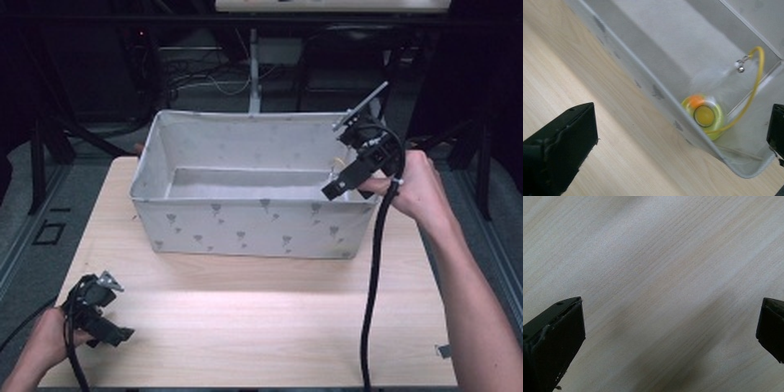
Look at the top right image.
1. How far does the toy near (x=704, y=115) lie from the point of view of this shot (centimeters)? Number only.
32.2
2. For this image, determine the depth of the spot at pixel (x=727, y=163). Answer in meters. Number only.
0.160
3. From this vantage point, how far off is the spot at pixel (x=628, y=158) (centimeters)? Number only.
35.2
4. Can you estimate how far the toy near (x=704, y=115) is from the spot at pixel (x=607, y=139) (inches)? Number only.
7.7
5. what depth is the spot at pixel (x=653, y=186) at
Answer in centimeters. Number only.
34.2
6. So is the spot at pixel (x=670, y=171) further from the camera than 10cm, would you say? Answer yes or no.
Yes.
